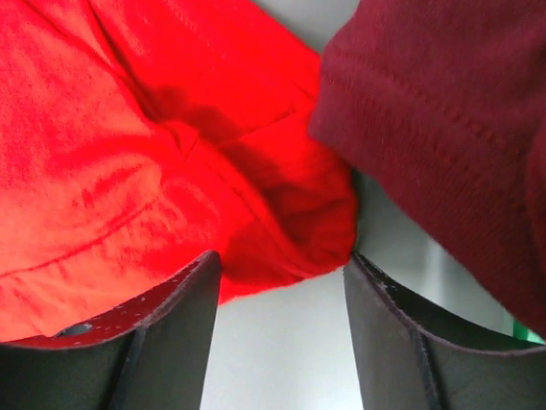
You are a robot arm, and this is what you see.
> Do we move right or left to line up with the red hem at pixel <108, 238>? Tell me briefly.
Left, that's it.
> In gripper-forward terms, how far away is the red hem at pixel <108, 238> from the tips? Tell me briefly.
The red hem at pixel <108, 238>: 10 millimetres.
